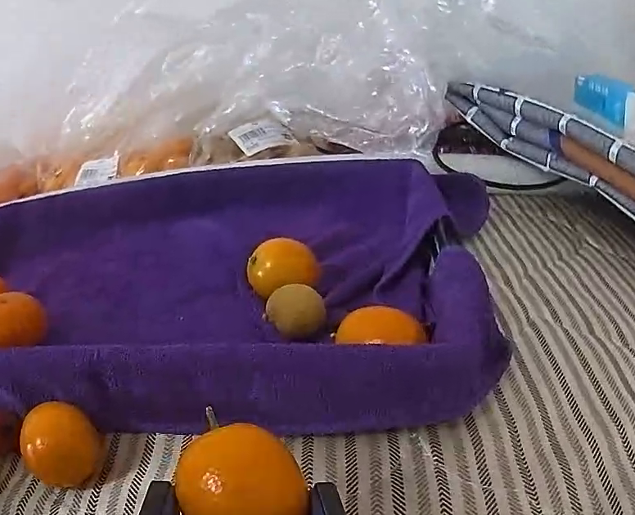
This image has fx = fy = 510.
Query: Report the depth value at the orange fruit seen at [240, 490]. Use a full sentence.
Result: Measured from the camera, the orange fruit seen at [240, 490] is 9.7 cm away.
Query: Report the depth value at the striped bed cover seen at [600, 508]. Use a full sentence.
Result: Measured from the camera, the striped bed cover seen at [600, 508] is 14.0 cm away.
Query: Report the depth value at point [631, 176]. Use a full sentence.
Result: Measured from the camera, point [631, 176] is 27.5 cm away.
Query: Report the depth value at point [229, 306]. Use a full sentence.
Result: Measured from the camera, point [229, 306] is 25.4 cm away.
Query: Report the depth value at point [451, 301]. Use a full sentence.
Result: Measured from the camera, point [451, 301] is 19.8 cm away.
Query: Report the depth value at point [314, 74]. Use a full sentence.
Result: Measured from the camera, point [314, 74] is 42.5 cm away.
